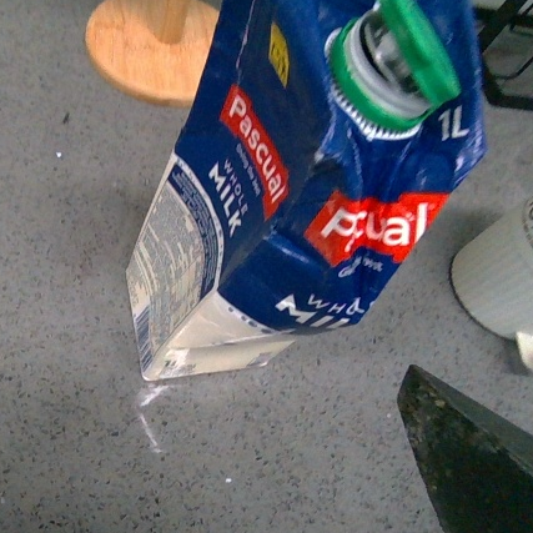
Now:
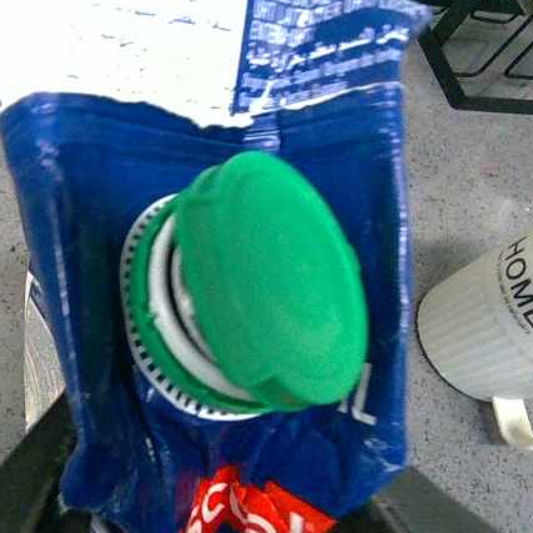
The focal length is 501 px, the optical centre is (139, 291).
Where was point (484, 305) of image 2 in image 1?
[509, 245]
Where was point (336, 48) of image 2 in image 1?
out of view
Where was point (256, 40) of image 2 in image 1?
out of view
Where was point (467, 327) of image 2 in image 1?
[494, 267]
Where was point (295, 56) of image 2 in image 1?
out of view
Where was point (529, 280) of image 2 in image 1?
out of view
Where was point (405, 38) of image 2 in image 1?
out of view
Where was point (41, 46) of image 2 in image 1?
out of view
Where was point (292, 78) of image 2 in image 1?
out of view
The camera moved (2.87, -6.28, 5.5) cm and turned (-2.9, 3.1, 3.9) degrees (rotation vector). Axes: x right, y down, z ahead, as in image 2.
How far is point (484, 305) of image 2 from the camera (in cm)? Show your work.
Same point in image 1: (509, 245)
Lens distortion: too large to triangulate
Estimated depth: about 24.2 cm
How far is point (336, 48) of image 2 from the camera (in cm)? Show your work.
Same point in image 1: out of view, so can't triangulate
Estimated depth: about 6.8 cm
